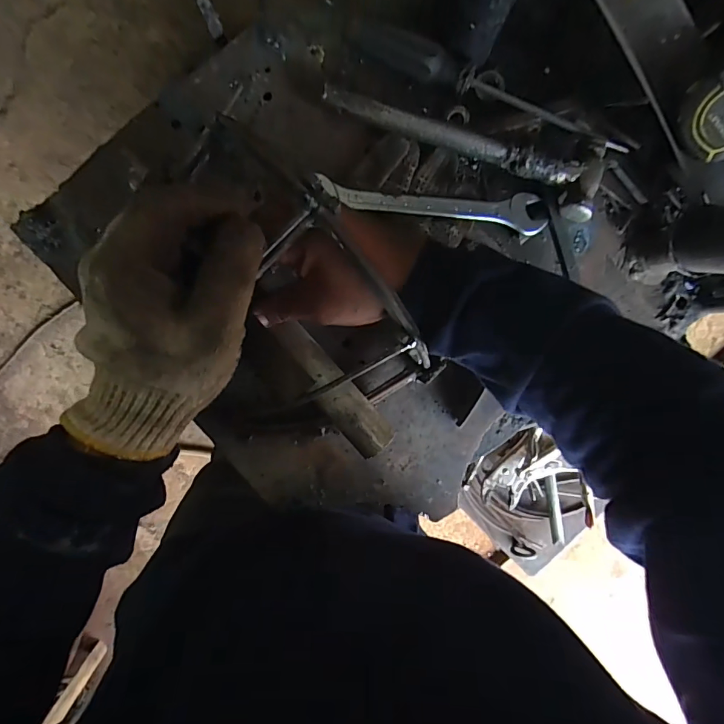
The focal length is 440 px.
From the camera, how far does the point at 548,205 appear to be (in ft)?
1.242

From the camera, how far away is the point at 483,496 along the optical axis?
67.9 centimetres

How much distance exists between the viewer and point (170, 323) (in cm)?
21.2

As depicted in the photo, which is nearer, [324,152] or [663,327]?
[324,152]

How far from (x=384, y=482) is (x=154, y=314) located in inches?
9.67

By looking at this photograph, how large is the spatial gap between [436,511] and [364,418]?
119mm

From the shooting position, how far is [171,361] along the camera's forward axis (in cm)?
21.3

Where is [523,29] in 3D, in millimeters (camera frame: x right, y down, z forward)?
(146, -301, 400)

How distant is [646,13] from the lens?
1.057 feet

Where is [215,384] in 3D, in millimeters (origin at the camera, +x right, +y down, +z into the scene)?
(-77, 12, 232)

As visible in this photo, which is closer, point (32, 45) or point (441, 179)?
point (441, 179)

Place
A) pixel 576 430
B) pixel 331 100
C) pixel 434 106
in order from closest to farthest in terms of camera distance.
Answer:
1. pixel 576 430
2. pixel 331 100
3. pixel 434 106

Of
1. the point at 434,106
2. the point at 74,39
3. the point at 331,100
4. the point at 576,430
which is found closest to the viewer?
the point at 576,430

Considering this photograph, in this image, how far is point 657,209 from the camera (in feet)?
1.347

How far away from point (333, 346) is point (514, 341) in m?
0.167

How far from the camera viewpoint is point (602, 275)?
0.403 metres

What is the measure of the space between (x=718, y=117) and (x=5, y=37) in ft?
5.326

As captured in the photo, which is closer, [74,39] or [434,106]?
[434,106]

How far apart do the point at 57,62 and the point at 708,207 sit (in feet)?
4.975

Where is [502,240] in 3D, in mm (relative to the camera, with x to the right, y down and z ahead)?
(127, -110, 399)

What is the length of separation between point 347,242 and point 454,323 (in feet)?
0.274

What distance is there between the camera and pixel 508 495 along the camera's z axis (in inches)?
27.60

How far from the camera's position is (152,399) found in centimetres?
22.4
